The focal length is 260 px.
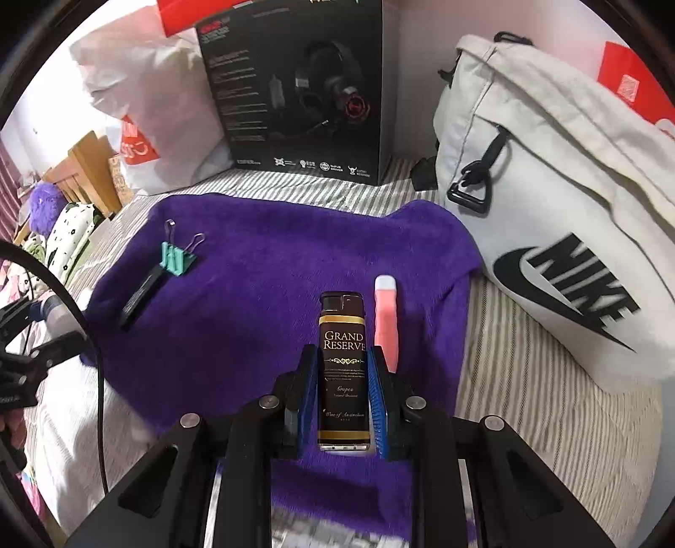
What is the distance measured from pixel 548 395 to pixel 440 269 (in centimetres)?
14.5

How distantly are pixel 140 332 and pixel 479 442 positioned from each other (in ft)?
0.897

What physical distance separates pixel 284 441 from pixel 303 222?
18.6 cm

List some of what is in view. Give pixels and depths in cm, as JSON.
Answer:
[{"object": "dark brown lighter", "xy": [343, 371], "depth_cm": 11.5}, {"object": "white cap", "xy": [385, 283], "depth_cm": 19.6}]

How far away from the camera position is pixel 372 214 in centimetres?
26.4

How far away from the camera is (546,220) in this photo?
128 mm

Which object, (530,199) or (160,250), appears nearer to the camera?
(530,199)

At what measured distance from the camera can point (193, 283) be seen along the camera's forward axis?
0.725ft

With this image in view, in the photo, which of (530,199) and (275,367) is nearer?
(530,199)

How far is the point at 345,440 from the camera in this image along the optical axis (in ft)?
0.327

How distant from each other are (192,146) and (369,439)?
373 mm

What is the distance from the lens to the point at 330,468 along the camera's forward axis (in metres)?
0.137

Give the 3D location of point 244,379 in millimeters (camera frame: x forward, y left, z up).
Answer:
(172, 72, -67)

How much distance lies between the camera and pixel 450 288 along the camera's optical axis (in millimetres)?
175

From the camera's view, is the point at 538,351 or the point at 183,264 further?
the point at 183,264

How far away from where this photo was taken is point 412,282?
0.658 feet

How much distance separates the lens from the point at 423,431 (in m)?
0.065

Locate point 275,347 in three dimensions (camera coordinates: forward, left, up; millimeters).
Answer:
(184, 50, -45)
